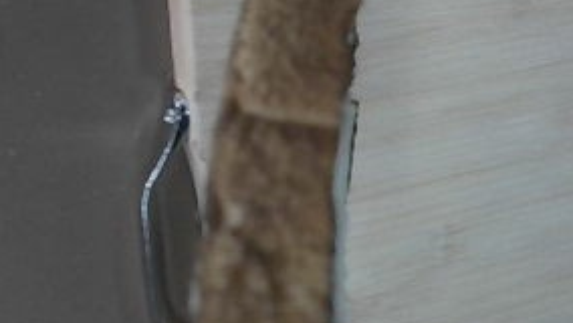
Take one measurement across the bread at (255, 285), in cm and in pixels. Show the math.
Real size ≈ 1.6 cm
Opposite edges: (196, 284), (334, 288)
Size in the image = √((334 − 196)² + (288 − 284)²) = 138 px
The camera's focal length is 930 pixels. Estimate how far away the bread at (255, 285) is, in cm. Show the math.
Distance = focal length × real size ÷ size in the image = 930 × 1.6 ÷ 138 = 10.8 cm
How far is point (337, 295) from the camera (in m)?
0.11
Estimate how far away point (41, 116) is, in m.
0.29
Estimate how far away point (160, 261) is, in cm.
32.1
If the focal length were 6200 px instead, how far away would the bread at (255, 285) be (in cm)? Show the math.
Distance = focal length × real size ÷ size in the image = 6200 × 1.6 ÷ 138 = 71.9 cm
